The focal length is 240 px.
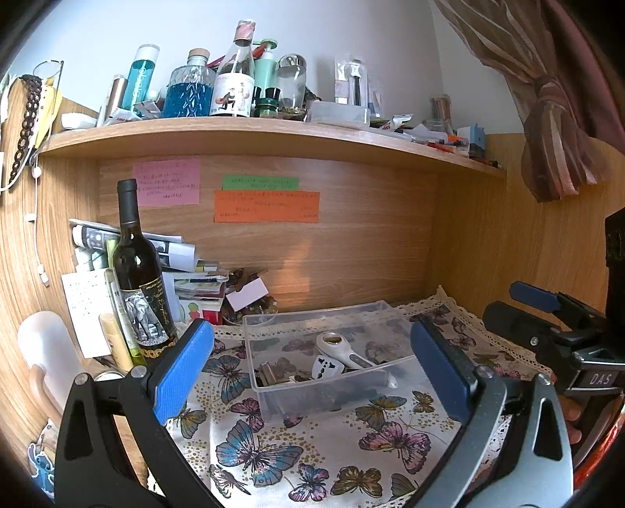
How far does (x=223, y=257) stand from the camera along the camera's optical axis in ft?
1.456

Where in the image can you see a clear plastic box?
[273,395]

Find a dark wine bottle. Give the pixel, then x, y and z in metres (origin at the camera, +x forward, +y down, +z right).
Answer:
(139, 273), at (0.233, 0.025, -0.208)

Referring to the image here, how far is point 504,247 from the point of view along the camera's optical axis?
1.168 feet

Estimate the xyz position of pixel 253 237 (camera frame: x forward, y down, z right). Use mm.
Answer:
(452, -30, -113)

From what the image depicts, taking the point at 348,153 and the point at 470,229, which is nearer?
the point at 348,153

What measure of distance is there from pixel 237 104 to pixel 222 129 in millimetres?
49

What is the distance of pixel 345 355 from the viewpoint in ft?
1.121

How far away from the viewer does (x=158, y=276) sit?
258mm

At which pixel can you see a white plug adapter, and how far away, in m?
[326,367], 0.298 m

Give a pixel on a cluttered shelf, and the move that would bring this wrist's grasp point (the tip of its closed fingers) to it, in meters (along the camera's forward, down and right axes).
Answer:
(249, 130), offset (0.079, -0.155, -0.061)

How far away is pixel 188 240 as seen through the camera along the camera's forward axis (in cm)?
41.4

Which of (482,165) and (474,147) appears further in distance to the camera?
(474,147)

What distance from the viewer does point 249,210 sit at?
0.435 meters

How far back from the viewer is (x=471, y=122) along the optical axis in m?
0.432

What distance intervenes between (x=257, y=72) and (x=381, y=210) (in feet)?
1.239

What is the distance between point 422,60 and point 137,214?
73.7 cm

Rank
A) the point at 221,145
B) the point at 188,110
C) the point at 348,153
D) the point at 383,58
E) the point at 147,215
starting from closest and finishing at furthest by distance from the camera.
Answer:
the point at 188,110 → the point at 221,145 → the point at 348,153 → the point at 147,215 → the point at 383,58

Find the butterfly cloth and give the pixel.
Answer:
(312, 449)

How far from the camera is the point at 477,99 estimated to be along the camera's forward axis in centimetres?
39.3

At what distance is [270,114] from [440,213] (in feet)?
1.540

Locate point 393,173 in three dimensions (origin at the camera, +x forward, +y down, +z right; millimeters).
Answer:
(497, -177, 182)
